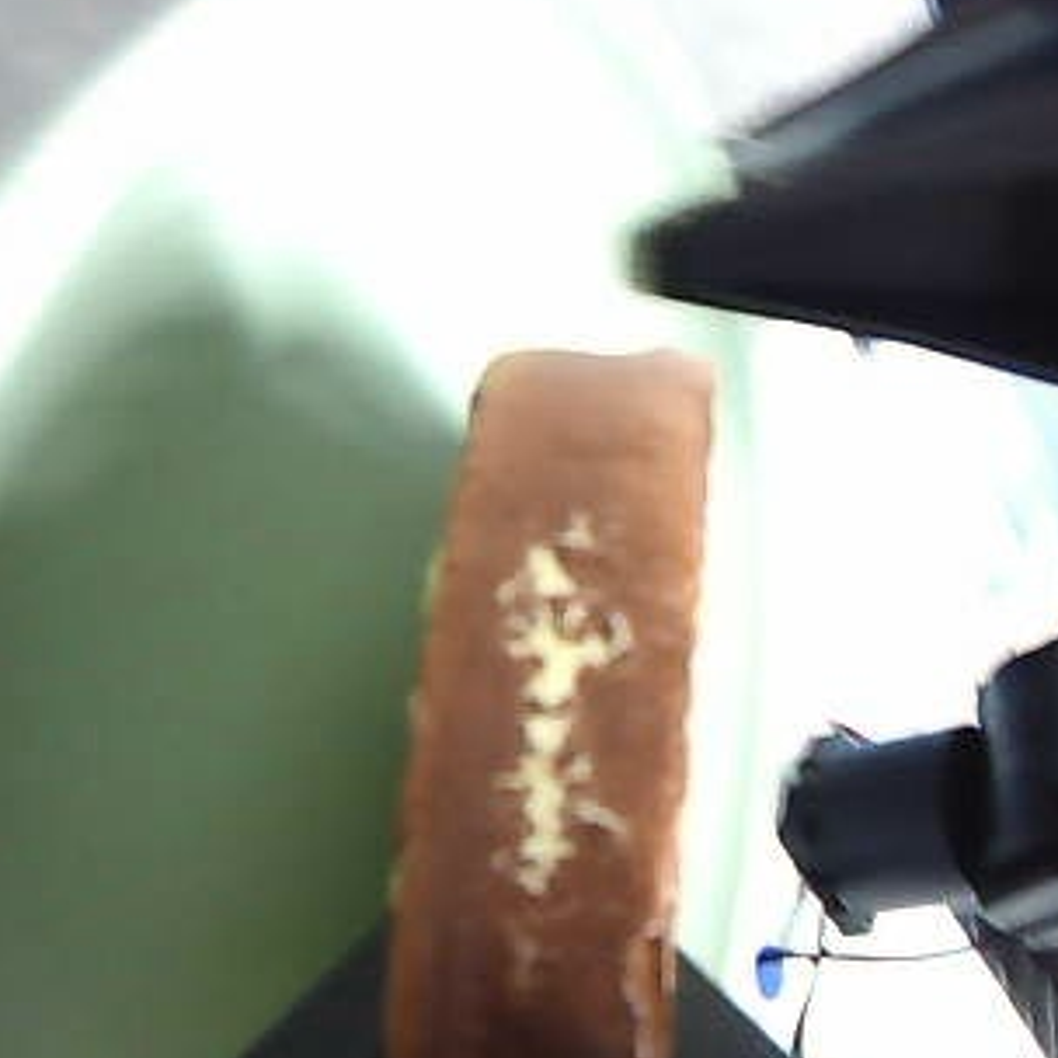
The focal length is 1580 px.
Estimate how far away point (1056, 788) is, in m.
0.453
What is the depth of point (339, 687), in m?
0.223
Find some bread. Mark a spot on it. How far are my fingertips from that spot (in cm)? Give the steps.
Where the fingertips would meet: at (513, 933), depth ~ 13.3 cm
Bread: at (530, 976), depth ~ 8.7 cm
Forward = object depth - fingertip depth = 8.7 - 13.3 = -4.6 cm
Right of the fingertips ~ 0.1 cm
Down from the fingertips ~ -0.7 cm
Distance = sqrt(forward**2 + right**2 + down**2) = sqrt((-4.6)**2 + 0.1**2 + (-0.7)**2) = 4.7 cm
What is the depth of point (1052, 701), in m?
0.464
